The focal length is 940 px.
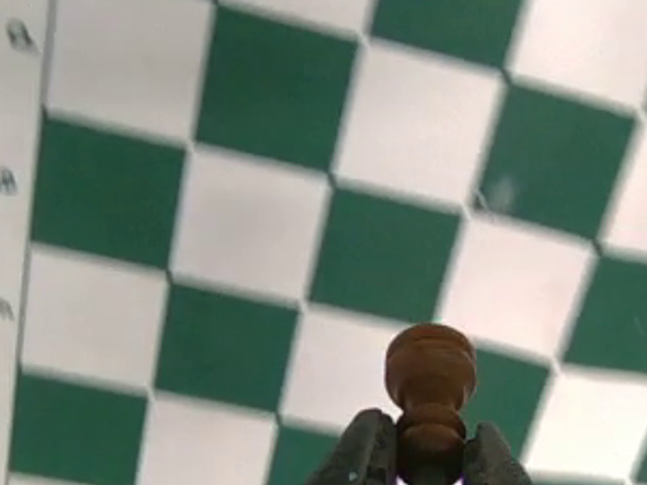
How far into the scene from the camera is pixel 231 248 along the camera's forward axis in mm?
257

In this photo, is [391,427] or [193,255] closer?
[391,427]

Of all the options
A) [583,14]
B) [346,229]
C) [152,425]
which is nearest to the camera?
[583,14]

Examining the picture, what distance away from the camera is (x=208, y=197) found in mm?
252

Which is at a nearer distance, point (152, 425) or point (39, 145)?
point (39, 145)

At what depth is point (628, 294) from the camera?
255mm

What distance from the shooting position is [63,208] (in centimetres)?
25.5

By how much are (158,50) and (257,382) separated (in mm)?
94

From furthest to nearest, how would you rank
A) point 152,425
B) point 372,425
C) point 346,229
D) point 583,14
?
point 152,425 → point 346,229 → point 583,14 → point 372,425

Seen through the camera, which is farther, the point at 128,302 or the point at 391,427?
the point at 128,302

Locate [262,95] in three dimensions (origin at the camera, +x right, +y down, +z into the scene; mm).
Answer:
(-14, -36, 242)

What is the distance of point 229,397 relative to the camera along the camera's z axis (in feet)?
0.892

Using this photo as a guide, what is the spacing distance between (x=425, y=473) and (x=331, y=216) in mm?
119

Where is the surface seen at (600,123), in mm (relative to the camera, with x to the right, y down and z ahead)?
(72, -31, 240)

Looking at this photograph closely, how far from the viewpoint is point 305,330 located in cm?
26.4

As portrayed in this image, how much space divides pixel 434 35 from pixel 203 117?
0.062 m

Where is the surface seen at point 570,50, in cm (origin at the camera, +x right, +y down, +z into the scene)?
(6.3, -4.8, 23.4)

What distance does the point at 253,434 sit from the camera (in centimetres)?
27.6

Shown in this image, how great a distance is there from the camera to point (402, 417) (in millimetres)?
148

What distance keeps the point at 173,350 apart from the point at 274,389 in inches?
1.20

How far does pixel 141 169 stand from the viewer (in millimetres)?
251

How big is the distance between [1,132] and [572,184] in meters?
0.147

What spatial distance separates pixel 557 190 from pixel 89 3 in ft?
0.412
